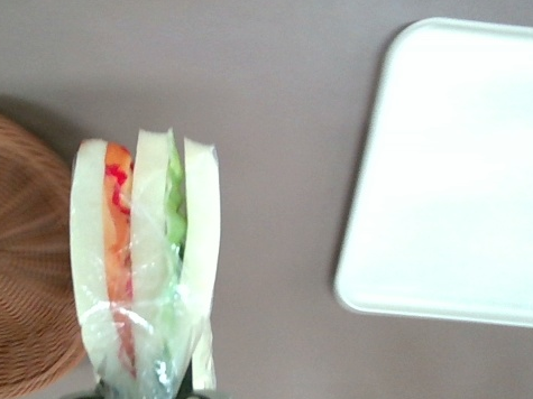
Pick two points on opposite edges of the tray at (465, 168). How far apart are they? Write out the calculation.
Real size ~ 27.5 cm
Opposite edges: (447, 319), (474, 22)
Size in the image = sqrt((474 - 447)**2 + (319 - 22)**2) = 298 px
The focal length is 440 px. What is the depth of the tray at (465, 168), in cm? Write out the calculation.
Distance = focal length * real size / size in the image = 440 * 27.5 / 298 = 40.6 cm
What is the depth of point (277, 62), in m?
0.35
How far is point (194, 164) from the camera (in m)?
0.15
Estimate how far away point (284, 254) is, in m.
0.42
